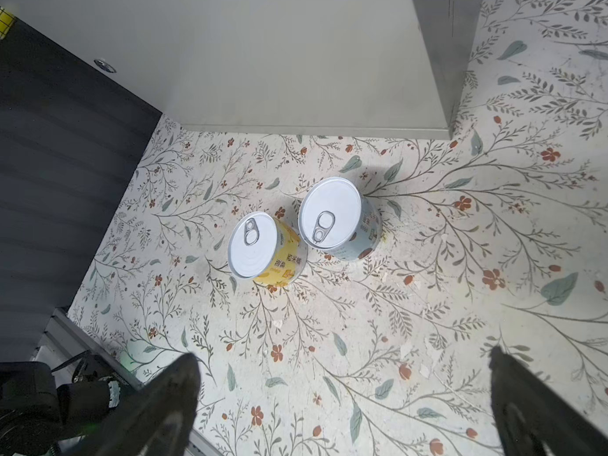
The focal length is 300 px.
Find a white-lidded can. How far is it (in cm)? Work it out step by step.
Position in the image: (340, 224)
Edges: (309, 192), (369, 253)
Span in the image = √((369 - 309)² + (253 - 192)²) = 86 px
Real span ≈ 9.1 cm
Distance = focal length · real span / span in the image = 300 · 9.1 / 86 = 31.7 cm
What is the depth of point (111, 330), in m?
0.504
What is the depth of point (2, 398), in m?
0.325
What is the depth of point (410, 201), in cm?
33.6
